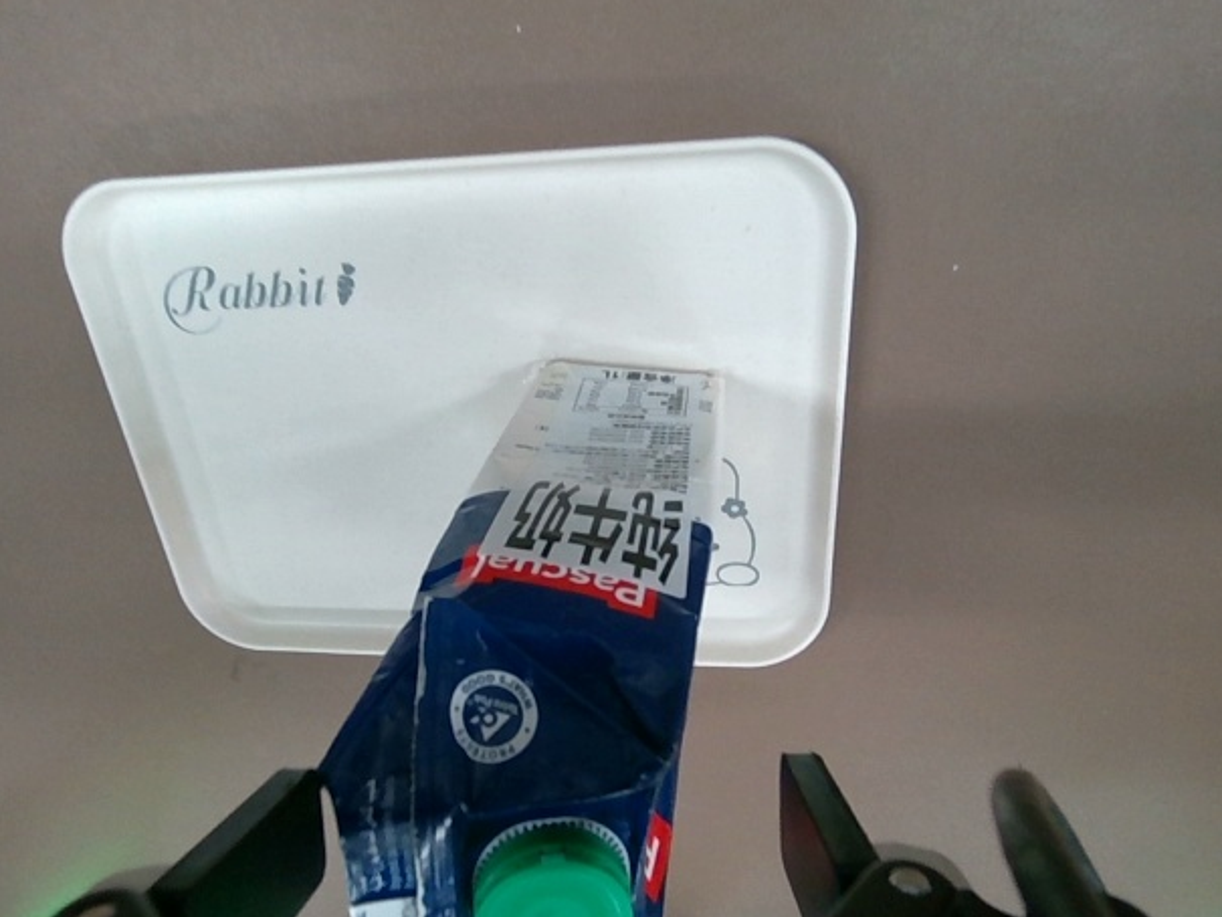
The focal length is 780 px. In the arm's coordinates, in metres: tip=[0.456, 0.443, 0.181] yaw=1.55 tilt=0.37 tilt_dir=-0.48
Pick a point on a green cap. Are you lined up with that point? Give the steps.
Green cap: at (540, 909)
Spot straight below the gripper: (643, 442)
Error right in the picture ~ 0.008 m, after correcting for the viewing angle (in raw pixels, the point is left of the landing spot)
Error up in the picture ~ 0.013 m, after correcting for the viewing angle (in raw pixels, the point is below the landing spot)
Picture right, in the arm's axes = (cos(yaw), sin(yaw)) = (cos(1.55), sin(1.55)) = (0.021, 1.000)
Picture up, in the arm's axes = (-sin(yaw), cos(yaw)) = (-1.000, 0.021)
Move = error right * picture right + error up * picture up = 0.008 * (0.021, 1.000) + 0.013 * (-1.000, 0.021) = (-0.013, 0.008) m
New position = tip + move = (0.456, 0.443) + (-0.013, 0.008) = (0.443, 0.451) m
Distance to move = sqrt((-0.013)**2 + 0.008**2) = 0.015 m
Lined up (within 0.02 m)? 0.015 < 0.02, so yes
